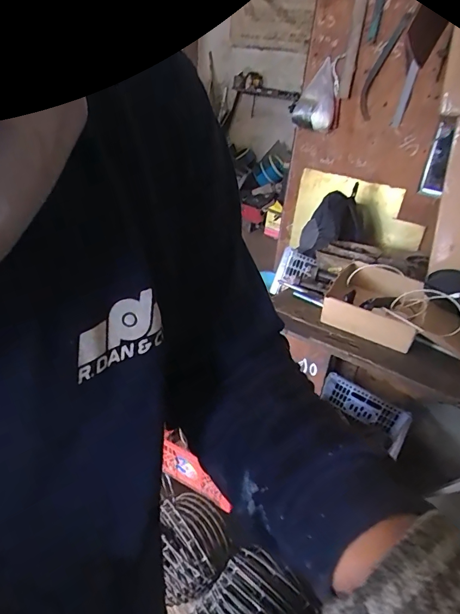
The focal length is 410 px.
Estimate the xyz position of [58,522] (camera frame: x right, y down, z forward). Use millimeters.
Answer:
(-80, 100, 188)

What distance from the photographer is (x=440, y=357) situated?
2.987 feet

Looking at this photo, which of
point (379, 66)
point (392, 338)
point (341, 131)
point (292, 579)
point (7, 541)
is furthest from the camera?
point (341, 131)

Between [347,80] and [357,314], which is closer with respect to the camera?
[357,314]

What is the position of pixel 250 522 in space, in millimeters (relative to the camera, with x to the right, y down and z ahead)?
(12, 125, 236)

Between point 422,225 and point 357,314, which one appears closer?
point 357,314

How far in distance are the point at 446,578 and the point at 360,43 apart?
170.9 cm

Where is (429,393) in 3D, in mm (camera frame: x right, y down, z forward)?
(401, 174, 817)

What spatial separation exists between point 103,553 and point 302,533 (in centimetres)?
10.6

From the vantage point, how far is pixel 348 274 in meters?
1.095

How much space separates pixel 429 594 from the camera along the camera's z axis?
14.4 centimetres

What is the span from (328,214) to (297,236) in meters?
0.256

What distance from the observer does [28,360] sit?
16.0 cm

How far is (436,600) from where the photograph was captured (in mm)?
143

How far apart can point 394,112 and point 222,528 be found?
1540 millimetres

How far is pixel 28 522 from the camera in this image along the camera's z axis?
17.8 cm

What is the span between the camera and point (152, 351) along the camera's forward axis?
7.77 inches

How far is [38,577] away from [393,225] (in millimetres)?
1761

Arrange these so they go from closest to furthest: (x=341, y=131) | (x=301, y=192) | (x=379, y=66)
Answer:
1. (x=379, y=66)
2. (x=341, y=131)
3. (x=301, y=192)

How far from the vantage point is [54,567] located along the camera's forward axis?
7.54 inches

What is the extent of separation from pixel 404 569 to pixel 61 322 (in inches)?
6.31

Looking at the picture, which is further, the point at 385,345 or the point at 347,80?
the point at 347,80

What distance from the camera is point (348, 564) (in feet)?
0.544
